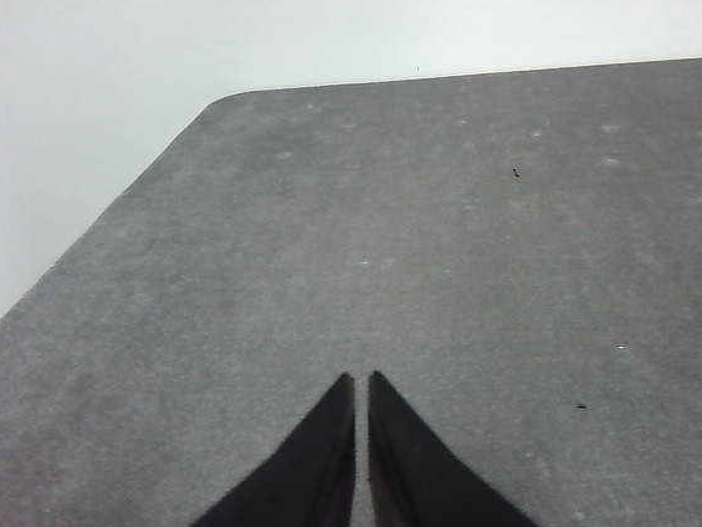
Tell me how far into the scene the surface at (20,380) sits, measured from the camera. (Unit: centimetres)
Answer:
31.6
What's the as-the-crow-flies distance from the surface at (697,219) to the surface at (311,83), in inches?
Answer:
18.7
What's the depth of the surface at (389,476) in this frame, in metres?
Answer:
0.090
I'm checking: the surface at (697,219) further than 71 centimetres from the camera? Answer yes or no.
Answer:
no
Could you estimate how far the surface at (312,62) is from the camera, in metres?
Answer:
0.685
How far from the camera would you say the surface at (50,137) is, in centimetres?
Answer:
77.9
